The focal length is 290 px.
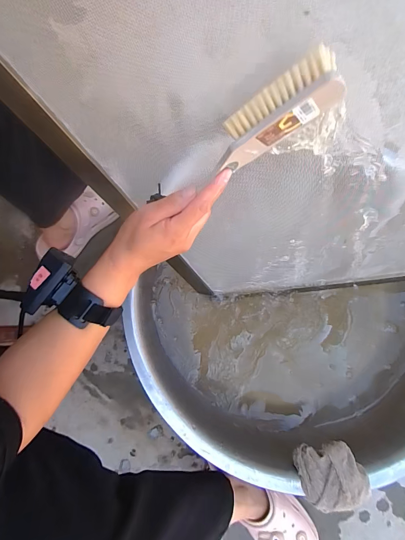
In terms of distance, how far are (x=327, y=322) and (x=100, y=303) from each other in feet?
1.717

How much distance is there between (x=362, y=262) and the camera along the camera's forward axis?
20.75 inches

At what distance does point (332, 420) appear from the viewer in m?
0.604

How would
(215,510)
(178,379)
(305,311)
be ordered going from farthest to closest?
(305,311), (178,379), (215,510)

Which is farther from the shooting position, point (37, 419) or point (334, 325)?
point (334, 325)

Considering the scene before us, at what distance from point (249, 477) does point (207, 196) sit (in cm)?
45.2

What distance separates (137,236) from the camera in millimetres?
294

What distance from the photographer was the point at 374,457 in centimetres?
49.6

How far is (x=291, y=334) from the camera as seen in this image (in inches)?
25.13

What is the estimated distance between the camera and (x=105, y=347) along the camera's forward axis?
2.269 feet

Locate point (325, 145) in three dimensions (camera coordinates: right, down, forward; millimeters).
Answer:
(125, -126, 299)

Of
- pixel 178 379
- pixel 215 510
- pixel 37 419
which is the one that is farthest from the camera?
pixel 178 379

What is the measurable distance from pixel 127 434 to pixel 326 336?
49.2cm

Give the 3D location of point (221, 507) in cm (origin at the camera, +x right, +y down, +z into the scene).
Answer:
(3.0, 37.7, 46.6)

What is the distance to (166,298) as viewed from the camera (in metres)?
0.623

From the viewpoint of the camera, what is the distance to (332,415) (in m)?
0.610

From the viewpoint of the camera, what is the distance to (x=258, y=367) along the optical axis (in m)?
0.618

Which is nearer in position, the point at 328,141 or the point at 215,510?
the point at 328,141

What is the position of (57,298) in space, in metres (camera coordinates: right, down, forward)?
(-0.153, 0.030, 0.310)

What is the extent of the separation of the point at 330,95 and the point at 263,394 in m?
0.561

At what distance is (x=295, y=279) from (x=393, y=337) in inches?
10.00

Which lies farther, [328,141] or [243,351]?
[243,351]

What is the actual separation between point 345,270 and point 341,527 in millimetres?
555
